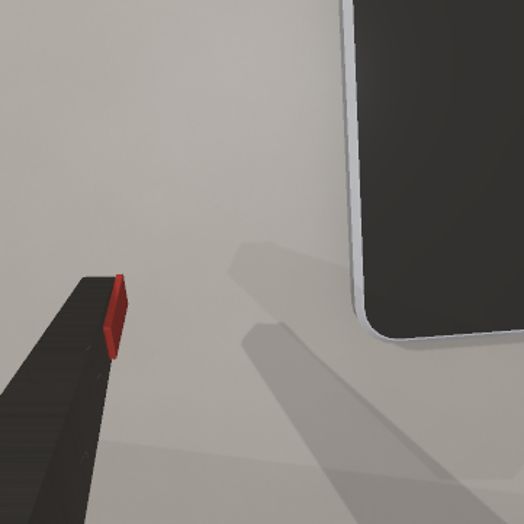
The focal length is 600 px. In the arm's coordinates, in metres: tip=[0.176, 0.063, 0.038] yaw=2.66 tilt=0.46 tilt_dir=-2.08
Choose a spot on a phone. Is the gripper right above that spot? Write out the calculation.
Phone: pixel (497, 55)
Spot straight below the gripper: (313, 250)
Gap right in the picture: about 0.040 m
Gap up in the picture: about 0.047 m
Picture right, in the arm's axes = (cos(yaw), sin(yaw)) = (cos(2.66), sin(2.66)) = (-0.886, 0.463)
Picture up, in the arm's axes = (-sin(yaw), cos(yaw)) = (-0.463, -0.886)
Move = gap right * picture right + gap up * picture up = 0.040 * (-0.886, 0.463) + 0.047 * (-0.463, -0.886) = (-0.057, -0.023) m
Target = tip + move = (0.176, 0.063) + (-0.057, -0.023) = (0.119, 0.040) m
Distance to move = sqrt((-0.057)^2 + (-0.023)^2) = 0.061 m
Lined up (within 0.02 m)? 0.061 >= 0.02, so no
